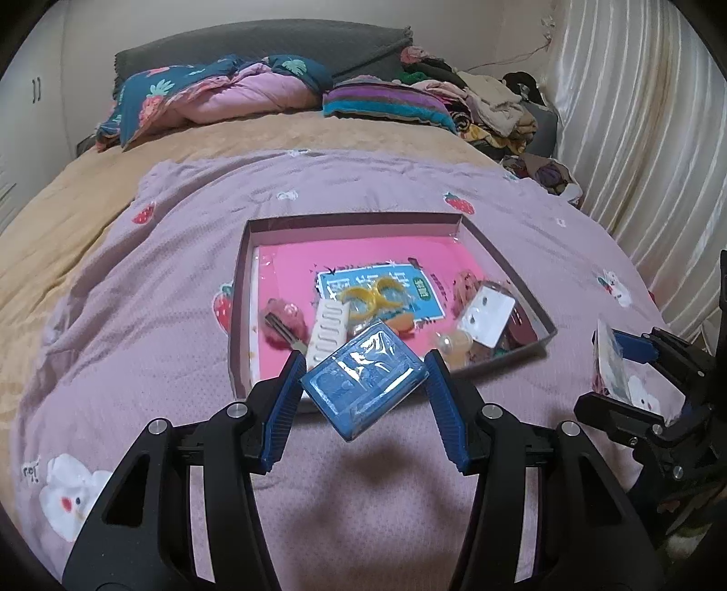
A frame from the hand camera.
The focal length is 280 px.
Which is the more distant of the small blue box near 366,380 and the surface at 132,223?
The surface at 132,223.

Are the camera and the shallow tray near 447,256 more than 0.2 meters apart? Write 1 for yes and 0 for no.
1

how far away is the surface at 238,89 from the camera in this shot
0.868 meters.

